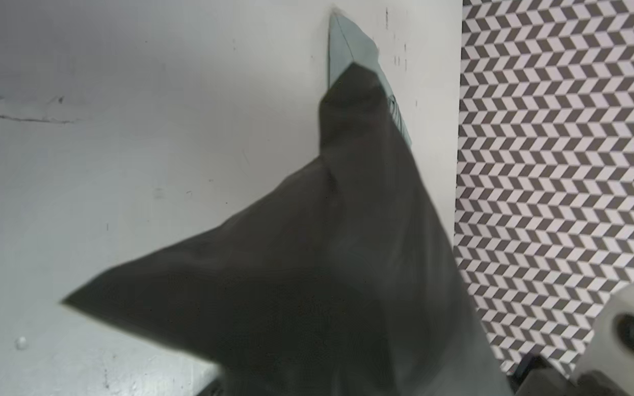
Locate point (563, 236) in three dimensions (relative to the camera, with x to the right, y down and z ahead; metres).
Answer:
(0.470, 0.070, 0.574)

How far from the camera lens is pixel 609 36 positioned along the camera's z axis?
1.598 ft

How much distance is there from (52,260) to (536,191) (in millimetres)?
681

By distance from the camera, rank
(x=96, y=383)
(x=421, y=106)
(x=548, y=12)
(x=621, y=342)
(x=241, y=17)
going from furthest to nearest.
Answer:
(x=548, y=12), (x=421, y=106), (x=241, y=17), (x=96, y=383), (x=621, y=342)

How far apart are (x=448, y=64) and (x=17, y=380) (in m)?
0.611

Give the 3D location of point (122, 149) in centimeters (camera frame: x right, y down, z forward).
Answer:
(-8.5, -2.1, 17.8)

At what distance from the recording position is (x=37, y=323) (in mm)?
161

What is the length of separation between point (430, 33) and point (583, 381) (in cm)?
50.9

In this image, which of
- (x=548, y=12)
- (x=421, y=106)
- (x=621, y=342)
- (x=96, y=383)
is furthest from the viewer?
(x=548, y=12)

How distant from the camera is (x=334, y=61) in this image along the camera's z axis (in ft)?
0.946

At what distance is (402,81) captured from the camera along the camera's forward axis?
0.420 metres

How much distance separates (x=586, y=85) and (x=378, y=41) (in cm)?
43.4

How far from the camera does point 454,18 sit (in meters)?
0.584

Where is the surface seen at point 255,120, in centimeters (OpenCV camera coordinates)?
(-3.7, -4.7, 23.6)

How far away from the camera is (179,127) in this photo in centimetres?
19.7

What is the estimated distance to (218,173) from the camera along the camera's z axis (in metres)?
0.218

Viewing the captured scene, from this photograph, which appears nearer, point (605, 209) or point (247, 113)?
point (247, 113)

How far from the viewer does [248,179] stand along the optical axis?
0.773ft

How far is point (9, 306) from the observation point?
0.507 feet

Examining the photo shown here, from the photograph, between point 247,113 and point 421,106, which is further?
point 421,106

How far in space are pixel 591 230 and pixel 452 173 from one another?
10.75 inches

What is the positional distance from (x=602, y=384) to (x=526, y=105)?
25.13 inches

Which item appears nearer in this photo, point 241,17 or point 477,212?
point 241,17
